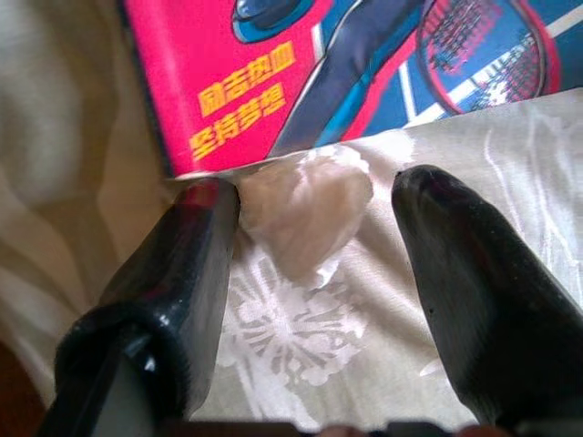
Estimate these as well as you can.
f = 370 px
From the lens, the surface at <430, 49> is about 10.2cm away.
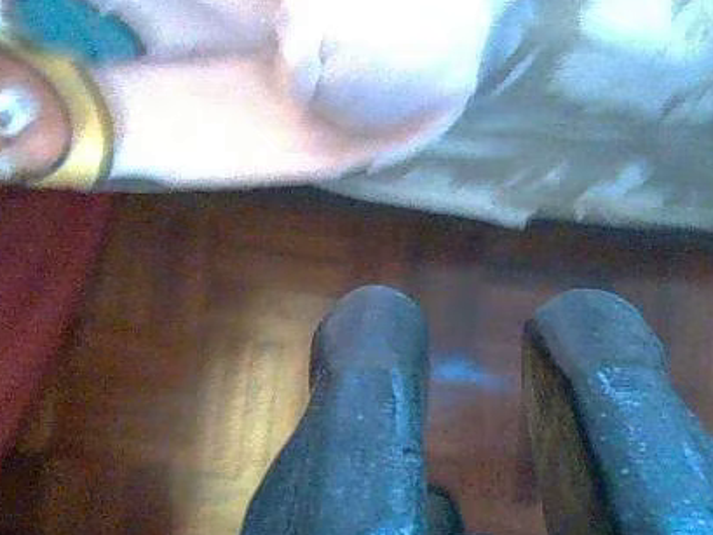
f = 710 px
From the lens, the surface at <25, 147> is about 28.3cm away.
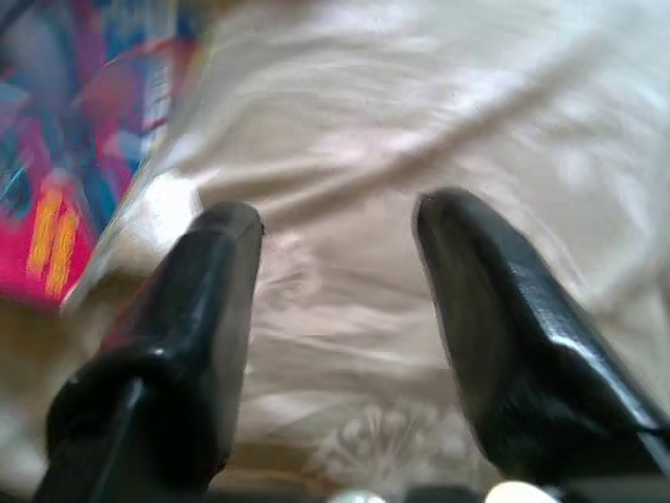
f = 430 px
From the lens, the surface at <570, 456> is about 6.4cm away.
